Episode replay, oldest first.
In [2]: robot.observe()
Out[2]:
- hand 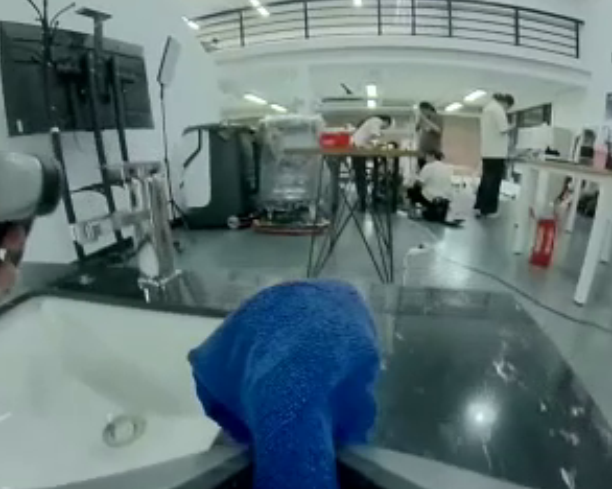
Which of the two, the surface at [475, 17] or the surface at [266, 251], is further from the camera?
Probably the surface at [475, 17].
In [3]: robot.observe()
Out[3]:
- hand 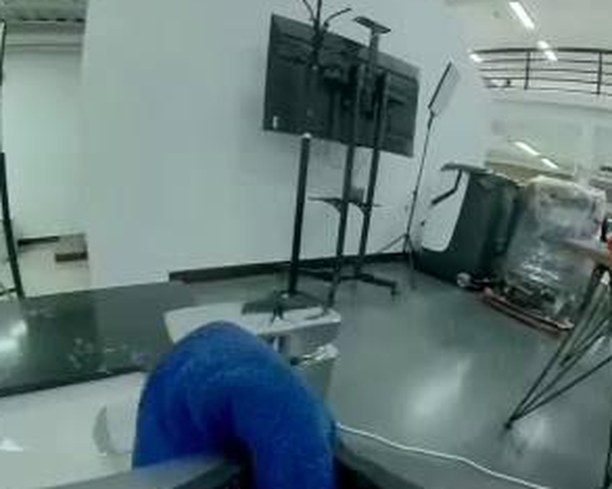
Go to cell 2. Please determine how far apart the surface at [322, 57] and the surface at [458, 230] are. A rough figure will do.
I get 13 feet.
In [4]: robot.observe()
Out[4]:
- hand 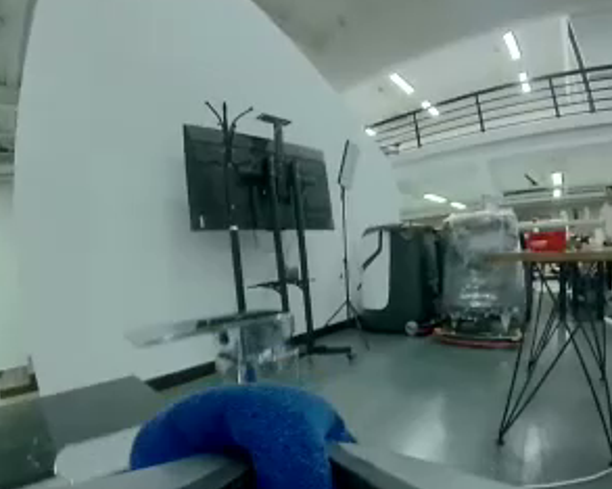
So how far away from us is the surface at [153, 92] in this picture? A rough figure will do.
6 feet from the camera.
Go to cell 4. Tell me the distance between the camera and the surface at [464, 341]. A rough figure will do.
I'd estimate 7 feet.
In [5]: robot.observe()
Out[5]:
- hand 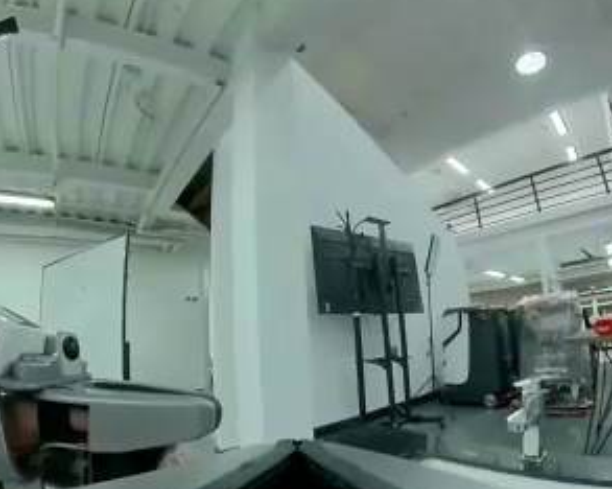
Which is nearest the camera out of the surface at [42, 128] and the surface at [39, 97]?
Closer: the surface at [39, 97]
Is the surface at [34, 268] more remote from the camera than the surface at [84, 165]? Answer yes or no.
yes
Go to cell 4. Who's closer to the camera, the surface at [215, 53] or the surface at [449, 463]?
It's the surface at [449, 463].
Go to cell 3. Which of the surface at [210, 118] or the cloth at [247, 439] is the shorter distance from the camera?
Going with the cloth at [247, 439].
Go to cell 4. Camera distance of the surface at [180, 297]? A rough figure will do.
Its depth is about 6 feet.
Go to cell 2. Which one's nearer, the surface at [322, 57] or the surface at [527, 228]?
The surface at [527, 228] is in front.
